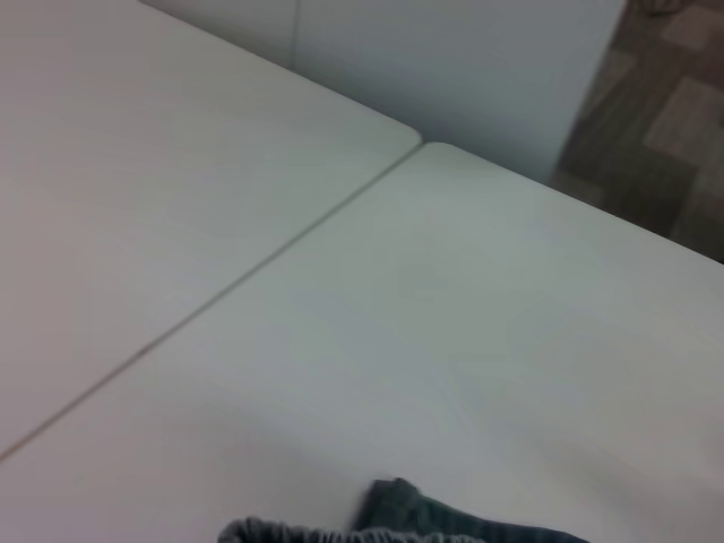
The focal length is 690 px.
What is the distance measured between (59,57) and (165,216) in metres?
0.34

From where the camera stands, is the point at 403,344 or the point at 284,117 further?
the point at 284,117

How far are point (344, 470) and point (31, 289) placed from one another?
0.28 meters

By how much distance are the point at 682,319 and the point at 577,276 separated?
0.326ft

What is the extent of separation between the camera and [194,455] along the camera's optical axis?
17.72 inches

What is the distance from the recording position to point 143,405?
473 mm

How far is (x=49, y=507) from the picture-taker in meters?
0.41

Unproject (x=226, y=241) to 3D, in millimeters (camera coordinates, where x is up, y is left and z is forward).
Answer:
(30, 114, 620)

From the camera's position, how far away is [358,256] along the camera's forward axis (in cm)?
63.5

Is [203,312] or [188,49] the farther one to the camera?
[188,49]

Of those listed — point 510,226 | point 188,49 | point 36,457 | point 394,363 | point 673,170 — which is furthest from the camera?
point 673,170

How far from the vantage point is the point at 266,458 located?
0.46 metres

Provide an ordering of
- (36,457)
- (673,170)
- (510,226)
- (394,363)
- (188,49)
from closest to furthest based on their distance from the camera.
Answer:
(36,457) < (394,363) < (510,226) < (188,49) < (673,170)

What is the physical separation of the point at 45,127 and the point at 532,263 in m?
0.51

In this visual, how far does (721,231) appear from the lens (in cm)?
204.4

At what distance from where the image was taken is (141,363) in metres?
0.50

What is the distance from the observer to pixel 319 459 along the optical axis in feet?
1.51

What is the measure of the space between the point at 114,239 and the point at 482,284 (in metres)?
0.33

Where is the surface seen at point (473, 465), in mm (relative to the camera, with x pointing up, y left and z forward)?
(-132, -83, 479)

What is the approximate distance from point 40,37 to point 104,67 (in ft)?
0.35

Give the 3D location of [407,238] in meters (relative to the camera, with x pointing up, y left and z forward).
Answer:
(0.036, -0.052, 0.668)

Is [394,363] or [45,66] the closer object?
[394,363]

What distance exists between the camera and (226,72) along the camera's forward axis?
871mm
